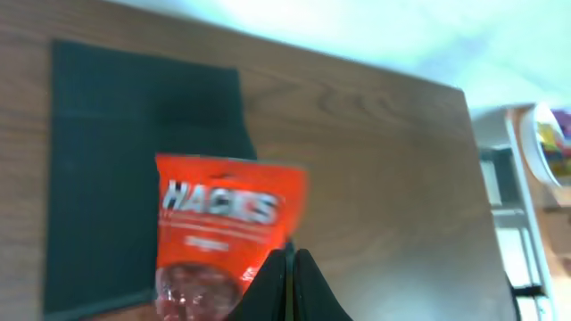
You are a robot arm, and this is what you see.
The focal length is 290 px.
| measured depth of the spot at pixel (364, 58) | 56 cm |
| measured depth of the spot at pixel (70, 142) | 27 cm |
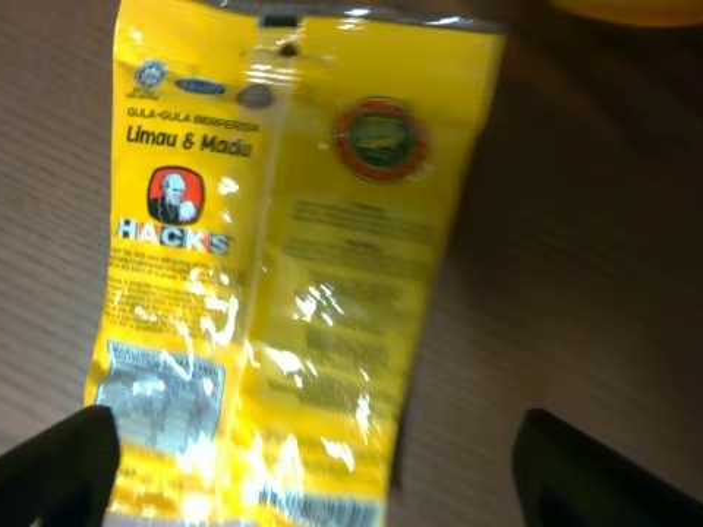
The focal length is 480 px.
| measured depth of the spot at pixel (19, 255) | 16 cm |
| measured depth of the spot at pixel (264, 499) | 15 cm |
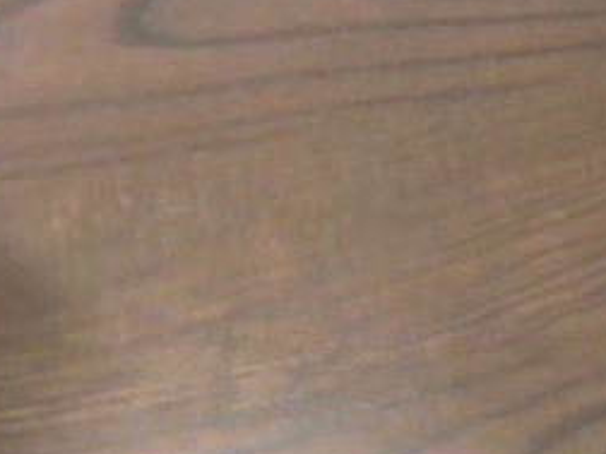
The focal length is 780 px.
| measured depth of the spot at pixel (212, 323) | 36 cm |
| measured depth of the spot at pixel (85, 397) | 37 cm |
